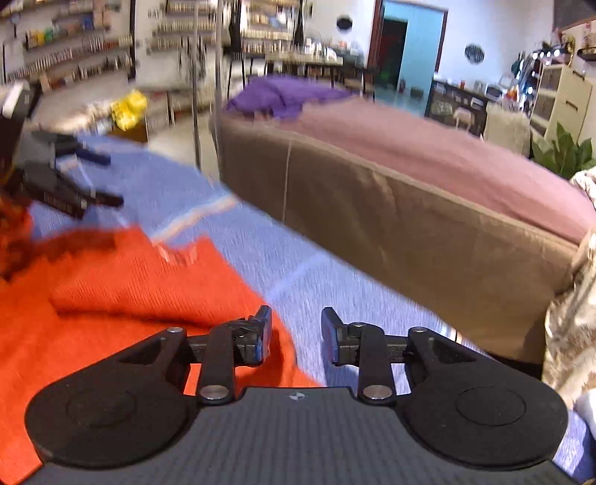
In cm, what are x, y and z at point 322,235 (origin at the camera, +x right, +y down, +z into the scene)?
(5.1, -2.6, 71.4)

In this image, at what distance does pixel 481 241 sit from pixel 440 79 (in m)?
4.152

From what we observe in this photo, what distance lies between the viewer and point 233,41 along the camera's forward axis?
105.59 inches

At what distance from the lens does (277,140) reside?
2.230 ft

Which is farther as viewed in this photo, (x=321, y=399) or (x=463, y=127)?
(x=463, y=127)

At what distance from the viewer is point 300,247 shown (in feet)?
0.992

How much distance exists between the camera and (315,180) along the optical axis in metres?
0.672

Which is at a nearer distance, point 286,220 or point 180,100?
point 286,220

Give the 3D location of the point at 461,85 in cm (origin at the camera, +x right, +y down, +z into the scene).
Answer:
(244.0, -246.4, 320.7)

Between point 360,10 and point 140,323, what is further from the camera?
point 360,10

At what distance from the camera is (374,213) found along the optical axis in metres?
0.627

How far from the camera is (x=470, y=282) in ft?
1.907

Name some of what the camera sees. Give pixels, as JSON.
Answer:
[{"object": "garment", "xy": [129, 283]}, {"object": "metal stand", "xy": [195, 93]}]

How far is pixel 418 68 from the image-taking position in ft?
11.485

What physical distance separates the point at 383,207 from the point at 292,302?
43.7 centimetres

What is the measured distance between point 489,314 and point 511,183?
0.345m

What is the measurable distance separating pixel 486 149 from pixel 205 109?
9.160ft

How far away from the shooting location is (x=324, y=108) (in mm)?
829
